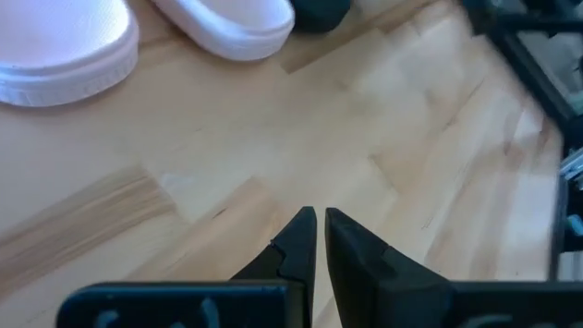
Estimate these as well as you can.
What distance separates the pink heels located at (60, 44) from the camera? Roughly is fine. Spell it out.
one hundred thirty-five millimetres
Tell me the distance from the viewpoint to the spot at (30, 274). Roughly is fine. Spell it out.
one hundred twenty millimetres
Which is further into the scene, the spot at (399, 247) or the spot at (248, 236)?
the spot at (399, 247)
What's the distance to the spot at (94, 230) from the camera position? Roughly is fine. Spell it out.
one hundred thirty-six millimetres
Distance of the spot at (170, 222) from the lens? Roughly is fine. Spell it out.
one hundred fifty-four millimetres
I'd like to know the distance between the spot at (105, 258) and the pink heels located at (60, 44). Roughly is fine. Spell it out.
ninety-nine millimetres
whats closer to the camera the spot at (73, 315) or the spot at (105, 258)
the spot at (73, 315)
How far is the spot at (248, 236) to the spot at (30, 274)? Roughly is fine. Spell it out.
ninety-six millimetres
